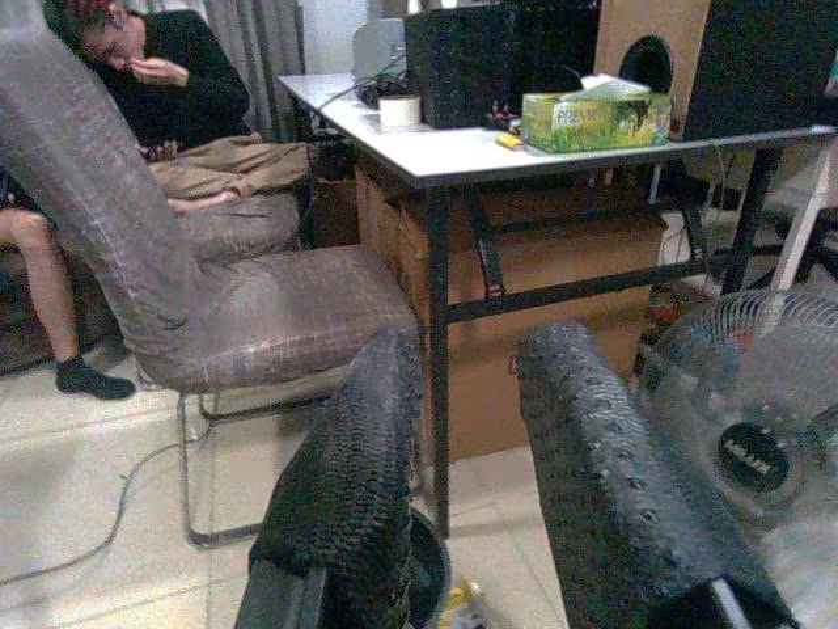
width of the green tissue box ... 8.4 centimeters.
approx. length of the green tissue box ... 20.5 centimeters.
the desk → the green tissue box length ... 10.2 centimeters.
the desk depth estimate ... 75.8 centimeters.
